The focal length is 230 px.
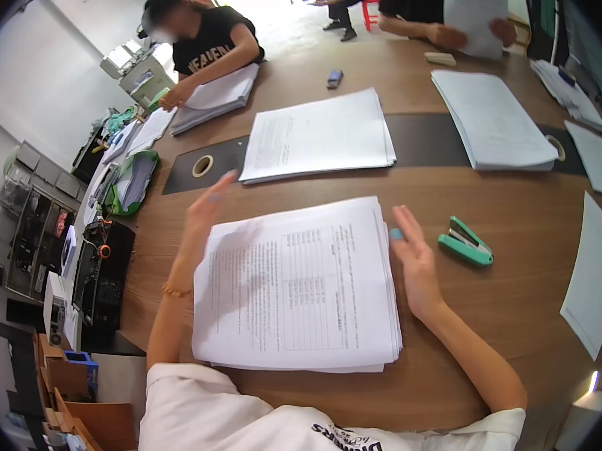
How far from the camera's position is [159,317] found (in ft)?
0.93

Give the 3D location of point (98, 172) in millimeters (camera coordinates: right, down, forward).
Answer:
(-1301, -351, 1038)

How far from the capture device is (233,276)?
13.47 inches

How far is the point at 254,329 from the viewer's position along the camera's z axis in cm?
29.4

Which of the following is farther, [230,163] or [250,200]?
[230,163]

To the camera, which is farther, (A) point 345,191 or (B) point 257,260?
(A) point 345,191

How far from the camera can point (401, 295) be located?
0.30m

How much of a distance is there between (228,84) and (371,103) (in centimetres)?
48.6

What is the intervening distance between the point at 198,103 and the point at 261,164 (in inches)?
17.03

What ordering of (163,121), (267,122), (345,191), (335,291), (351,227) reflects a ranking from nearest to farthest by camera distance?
(335,291)
(351,227)
(345,191)
(267,122)
(163,121)

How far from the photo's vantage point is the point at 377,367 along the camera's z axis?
244 mm

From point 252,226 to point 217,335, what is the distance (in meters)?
0.18

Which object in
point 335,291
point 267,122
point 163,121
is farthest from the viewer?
point 163,121

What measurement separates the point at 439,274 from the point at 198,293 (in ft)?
1.24

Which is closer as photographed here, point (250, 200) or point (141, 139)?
point (250, 200)

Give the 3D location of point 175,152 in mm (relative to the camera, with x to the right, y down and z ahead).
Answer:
(-417, -246, 667)

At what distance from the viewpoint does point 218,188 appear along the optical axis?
1.041 feet

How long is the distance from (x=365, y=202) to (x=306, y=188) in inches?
5.28

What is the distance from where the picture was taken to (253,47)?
0.60 metres

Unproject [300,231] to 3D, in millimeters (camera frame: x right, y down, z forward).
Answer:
(-1, 8, 333)

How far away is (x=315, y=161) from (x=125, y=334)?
647 mm

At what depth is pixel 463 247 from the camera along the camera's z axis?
0.900 ft

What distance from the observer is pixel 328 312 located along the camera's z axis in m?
0.27
